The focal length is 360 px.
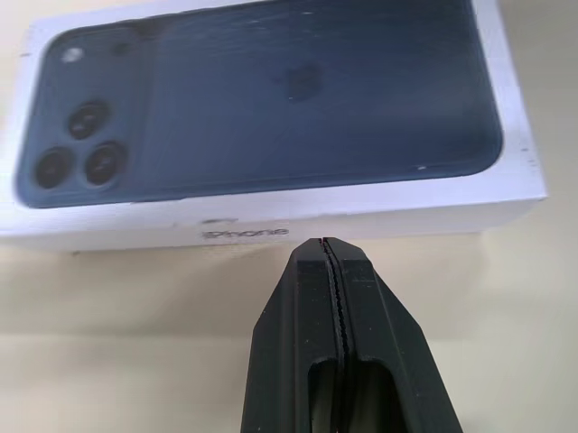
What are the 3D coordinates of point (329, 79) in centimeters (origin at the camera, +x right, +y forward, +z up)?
(1.2, 10.5, 4.1)

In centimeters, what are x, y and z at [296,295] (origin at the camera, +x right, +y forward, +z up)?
(0.1, 6.9, -1.5)

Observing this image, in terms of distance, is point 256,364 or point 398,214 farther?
point 398,214

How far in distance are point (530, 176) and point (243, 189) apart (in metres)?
0.08

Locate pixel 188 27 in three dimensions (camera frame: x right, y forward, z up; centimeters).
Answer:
(-3.4, 11.9, 6.4)

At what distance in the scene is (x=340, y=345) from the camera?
0.199ft

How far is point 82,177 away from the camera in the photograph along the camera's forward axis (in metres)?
0.11

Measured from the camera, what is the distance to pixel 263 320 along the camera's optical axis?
0.224ft

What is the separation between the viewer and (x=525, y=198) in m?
0.09

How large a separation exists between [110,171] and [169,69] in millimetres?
38

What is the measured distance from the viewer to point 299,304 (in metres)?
0.07

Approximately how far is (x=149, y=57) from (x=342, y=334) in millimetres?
108

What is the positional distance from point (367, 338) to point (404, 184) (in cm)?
4.9

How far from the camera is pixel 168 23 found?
121 millimetres

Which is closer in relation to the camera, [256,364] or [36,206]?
[256,364]

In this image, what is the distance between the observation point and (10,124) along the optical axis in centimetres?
11.9

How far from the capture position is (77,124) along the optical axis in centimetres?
11.5

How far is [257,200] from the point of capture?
0.324ft

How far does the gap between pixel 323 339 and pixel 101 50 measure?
4.83 inches

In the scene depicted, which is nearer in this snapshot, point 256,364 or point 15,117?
point 256,364

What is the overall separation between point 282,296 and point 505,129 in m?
0.07
